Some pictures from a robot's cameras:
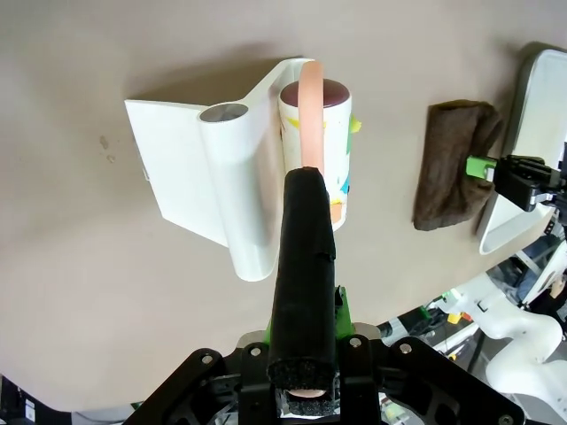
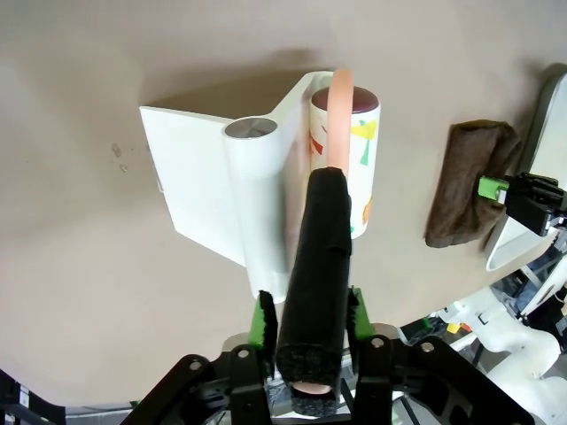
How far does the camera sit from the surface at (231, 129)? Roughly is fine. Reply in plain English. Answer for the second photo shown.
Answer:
Maybe 5 in.
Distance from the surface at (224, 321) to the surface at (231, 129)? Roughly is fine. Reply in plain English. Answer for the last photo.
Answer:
I get 11 in.
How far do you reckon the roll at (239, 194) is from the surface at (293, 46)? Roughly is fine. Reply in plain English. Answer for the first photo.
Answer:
5 in
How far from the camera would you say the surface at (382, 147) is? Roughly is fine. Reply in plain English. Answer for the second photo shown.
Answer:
Depth: 11 in.
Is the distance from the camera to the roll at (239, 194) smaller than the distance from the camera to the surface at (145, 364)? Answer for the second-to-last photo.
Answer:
Yes
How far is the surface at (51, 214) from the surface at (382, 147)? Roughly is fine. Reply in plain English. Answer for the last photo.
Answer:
11 in
